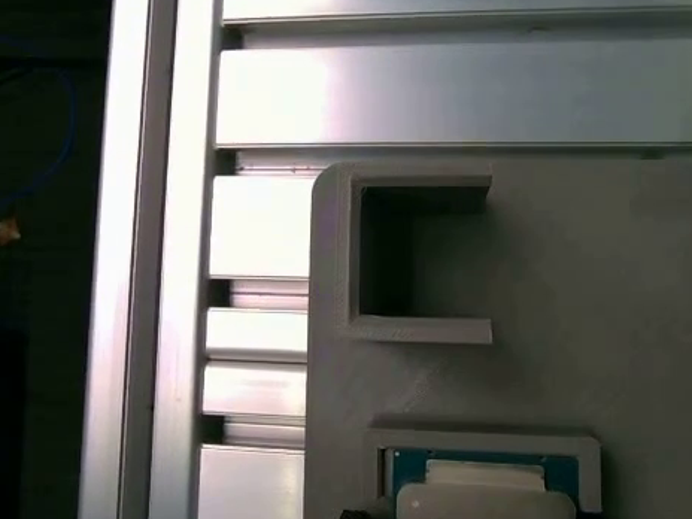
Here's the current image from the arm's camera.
The camera is separated from point x=287, y=300 by 6.9in.
In the comparison between the table slats at x=518, y=85 and point x=49, y=446, the closer to the camera is the table slats at x=518, y=85.
By my estimate, point x=504, y=12 is 6.7in from the camera.
